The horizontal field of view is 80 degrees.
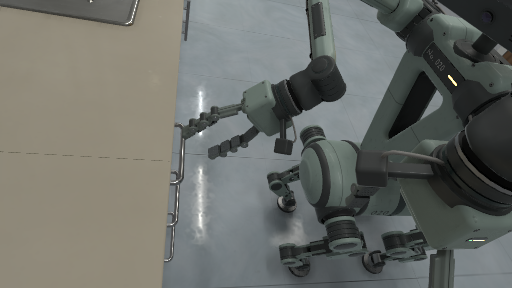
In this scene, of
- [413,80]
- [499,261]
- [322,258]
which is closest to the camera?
[413,80]

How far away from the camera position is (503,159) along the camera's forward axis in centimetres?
20.0

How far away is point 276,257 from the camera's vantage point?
48.94 inches

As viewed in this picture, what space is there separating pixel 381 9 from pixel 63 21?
718 millimetres

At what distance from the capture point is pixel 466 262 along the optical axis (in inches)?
57.53

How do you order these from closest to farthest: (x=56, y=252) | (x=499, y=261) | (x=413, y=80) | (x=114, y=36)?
(x=56, y=252) < (x=114, y=36) < (x=413, y=80) < (x=499, y=261)

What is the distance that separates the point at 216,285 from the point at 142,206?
33.52 inches

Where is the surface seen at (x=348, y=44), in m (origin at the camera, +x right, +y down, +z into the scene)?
(0.791, -0.851, 2.618)

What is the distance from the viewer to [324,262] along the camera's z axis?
1.281 meters

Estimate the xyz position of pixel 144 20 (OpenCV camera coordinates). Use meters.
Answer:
(-0.238, -0.264, 0.653)

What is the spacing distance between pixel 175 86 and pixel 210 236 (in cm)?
83.5

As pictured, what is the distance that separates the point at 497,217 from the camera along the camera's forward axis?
8.92 inches

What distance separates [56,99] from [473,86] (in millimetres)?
751

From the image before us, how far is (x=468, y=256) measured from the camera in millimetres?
1487

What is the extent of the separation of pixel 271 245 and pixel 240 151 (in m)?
0.498

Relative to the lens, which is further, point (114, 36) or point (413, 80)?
point (413, 80)

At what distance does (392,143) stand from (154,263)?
0.700 metres

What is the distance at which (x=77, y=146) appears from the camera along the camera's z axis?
1.376ft

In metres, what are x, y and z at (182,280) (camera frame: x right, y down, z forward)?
(-0.264, 0.491, 1.100)

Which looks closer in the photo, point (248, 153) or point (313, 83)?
point (313, 83)

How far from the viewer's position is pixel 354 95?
84.25 inches

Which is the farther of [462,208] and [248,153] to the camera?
[248,153]

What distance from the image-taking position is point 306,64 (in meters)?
2.245
